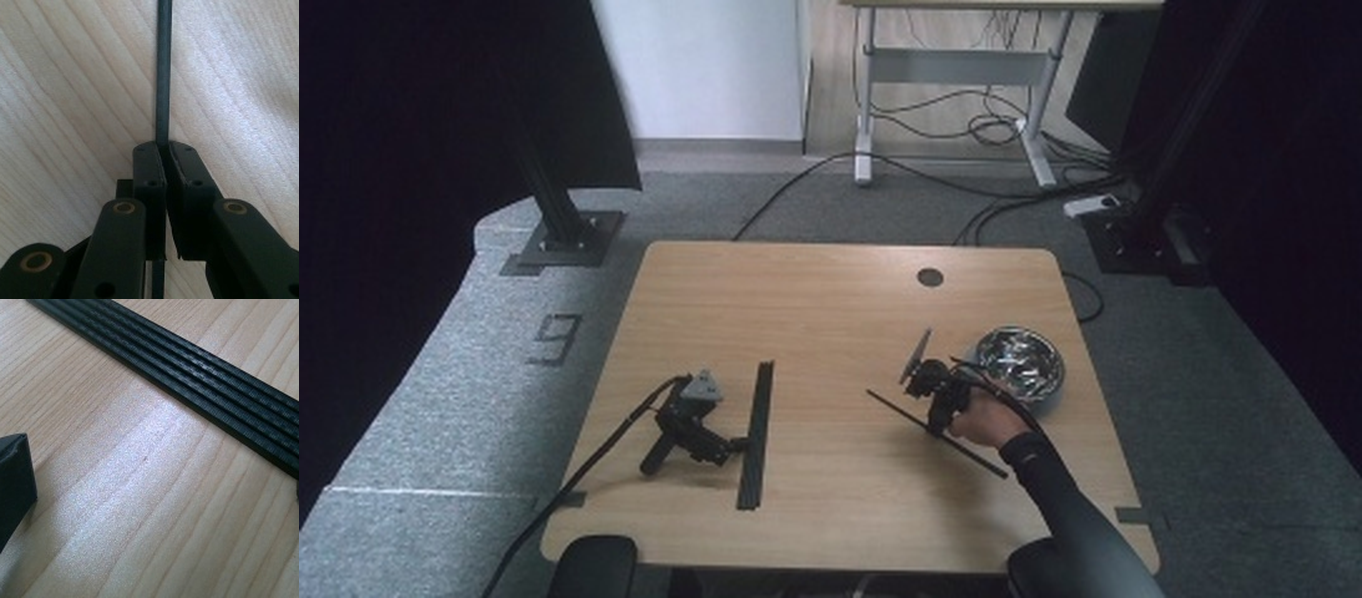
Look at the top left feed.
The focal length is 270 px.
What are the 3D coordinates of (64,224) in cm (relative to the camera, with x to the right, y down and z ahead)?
(-3.7, 3.2, 11.5)

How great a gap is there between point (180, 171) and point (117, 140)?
0.037 metres

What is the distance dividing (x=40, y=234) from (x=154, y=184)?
0.070 meters

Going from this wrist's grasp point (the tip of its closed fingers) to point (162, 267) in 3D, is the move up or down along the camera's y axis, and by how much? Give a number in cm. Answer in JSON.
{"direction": "down", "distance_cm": 3.7}

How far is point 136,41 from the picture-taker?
0.321 ft

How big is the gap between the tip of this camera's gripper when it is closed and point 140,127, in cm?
2.0

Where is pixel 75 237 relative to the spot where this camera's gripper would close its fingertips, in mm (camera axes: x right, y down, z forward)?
(-36, 30, 4)

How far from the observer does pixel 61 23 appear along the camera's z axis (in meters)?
0.096

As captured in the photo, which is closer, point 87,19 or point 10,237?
point 87,19

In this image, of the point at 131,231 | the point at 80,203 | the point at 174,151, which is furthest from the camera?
the point at 80,203

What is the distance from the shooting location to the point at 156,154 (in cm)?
8.5

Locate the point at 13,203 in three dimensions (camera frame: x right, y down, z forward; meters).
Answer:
(-0.058, 0.023, 0.112)

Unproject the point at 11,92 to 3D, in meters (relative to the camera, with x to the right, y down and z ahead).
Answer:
(-0.053, -0.022, 0.101)

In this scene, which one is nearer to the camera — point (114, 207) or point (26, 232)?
point (114, 207)

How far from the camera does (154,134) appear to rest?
0.105 metres

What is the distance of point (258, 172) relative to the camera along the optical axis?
4.36 inches

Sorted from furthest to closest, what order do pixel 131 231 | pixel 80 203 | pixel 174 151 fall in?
pixel 80 203 > pixel 174 151 > pixel 131 231

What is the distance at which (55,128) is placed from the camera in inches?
4.12

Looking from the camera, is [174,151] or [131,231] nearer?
[131,231]

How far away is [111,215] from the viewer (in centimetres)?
6.7

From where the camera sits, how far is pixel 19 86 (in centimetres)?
10.0

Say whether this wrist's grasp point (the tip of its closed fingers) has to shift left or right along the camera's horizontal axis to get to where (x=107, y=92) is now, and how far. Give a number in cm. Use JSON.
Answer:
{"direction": "left", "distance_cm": 2.0}

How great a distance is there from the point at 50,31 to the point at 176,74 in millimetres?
48

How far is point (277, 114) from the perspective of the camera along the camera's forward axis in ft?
0.346

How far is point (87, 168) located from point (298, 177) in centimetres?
8.5

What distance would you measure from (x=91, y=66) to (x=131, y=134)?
0.097 ft

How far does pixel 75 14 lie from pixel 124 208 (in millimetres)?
71
